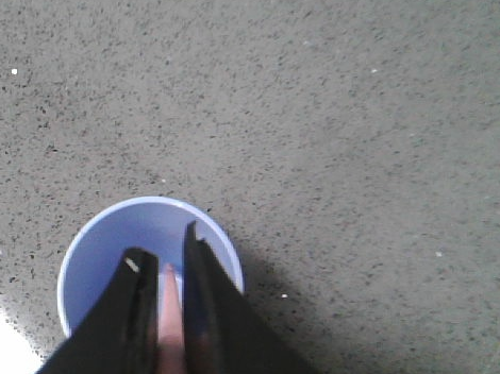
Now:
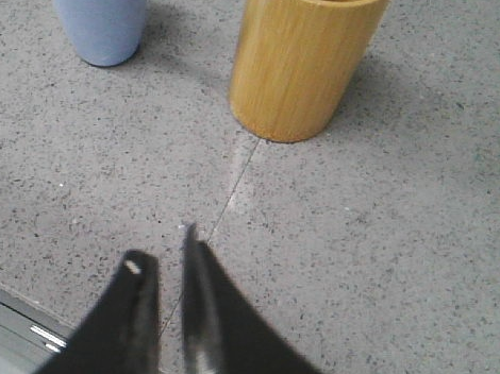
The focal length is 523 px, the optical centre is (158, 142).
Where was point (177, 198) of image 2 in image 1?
out of view
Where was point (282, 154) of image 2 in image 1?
out of view
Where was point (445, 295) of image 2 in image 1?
out of view
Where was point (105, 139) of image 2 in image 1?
out of view
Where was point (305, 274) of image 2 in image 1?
out of view
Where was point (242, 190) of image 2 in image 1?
out of view
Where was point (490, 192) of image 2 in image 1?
out of view
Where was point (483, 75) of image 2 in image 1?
out of view
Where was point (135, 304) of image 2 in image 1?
on the gripper
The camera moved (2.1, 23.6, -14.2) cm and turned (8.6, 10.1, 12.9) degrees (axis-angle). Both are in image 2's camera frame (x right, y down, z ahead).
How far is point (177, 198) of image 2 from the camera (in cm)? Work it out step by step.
Match in image 1: out of view, so can't triangulate
Depth ≈ 36.0 cm
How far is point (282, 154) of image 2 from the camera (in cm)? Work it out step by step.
Match in image 1: out of view, so can't triangulate
Depth ≈ 37.9 cm
